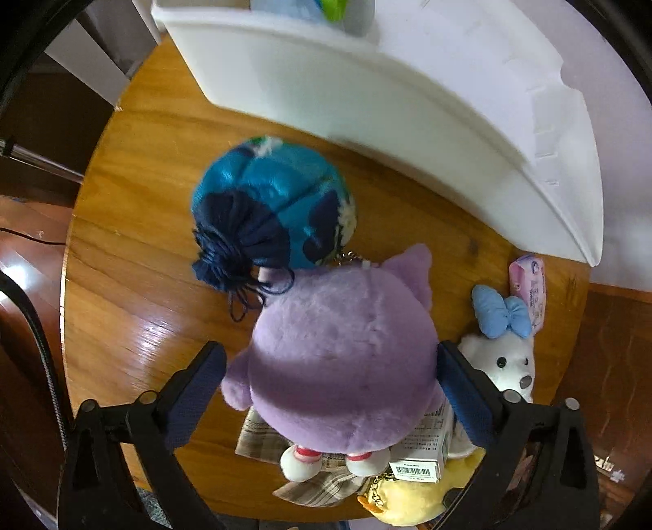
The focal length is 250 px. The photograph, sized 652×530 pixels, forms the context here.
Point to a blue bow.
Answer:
(503, 312)

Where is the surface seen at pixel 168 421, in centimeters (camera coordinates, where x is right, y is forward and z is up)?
(-4.9, 5.6, -4.6)

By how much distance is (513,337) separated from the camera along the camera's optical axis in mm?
160

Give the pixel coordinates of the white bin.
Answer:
(366, 102)

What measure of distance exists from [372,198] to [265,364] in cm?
13.4

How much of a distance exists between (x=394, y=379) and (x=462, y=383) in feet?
0.10

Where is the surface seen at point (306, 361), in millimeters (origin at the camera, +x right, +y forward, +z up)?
(-8, 98, -36)

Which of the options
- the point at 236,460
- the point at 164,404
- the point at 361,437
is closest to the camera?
the point at 164,404

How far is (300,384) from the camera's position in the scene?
0.316 feet

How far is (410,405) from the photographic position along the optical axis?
9.5 cm

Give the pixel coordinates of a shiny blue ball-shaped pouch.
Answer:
(273, 203)

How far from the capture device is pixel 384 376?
95mm

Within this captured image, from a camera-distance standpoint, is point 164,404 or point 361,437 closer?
point 164,404

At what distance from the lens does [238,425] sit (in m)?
0.17

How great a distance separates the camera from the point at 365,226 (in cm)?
17.6

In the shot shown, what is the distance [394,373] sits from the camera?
0.10 m

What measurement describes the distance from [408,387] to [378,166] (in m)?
0.15

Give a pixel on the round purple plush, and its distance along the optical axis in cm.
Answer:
[342, 359], 9.6 cm

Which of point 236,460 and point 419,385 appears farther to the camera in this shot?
point 236,460

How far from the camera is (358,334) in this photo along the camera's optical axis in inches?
3.85

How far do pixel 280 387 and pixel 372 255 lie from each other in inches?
4.56
